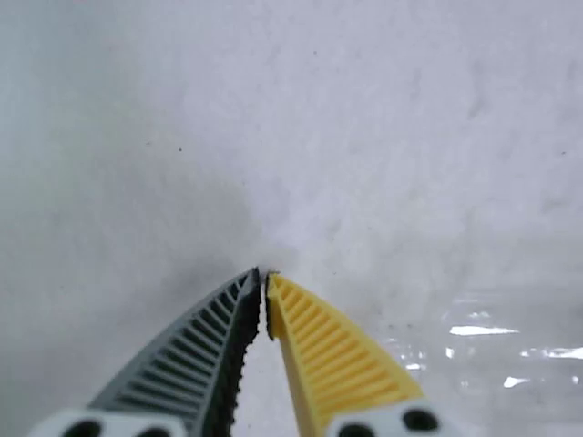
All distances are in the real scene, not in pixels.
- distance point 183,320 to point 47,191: 85 mm
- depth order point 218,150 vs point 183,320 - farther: point 218,150
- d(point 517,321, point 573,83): 98 mm
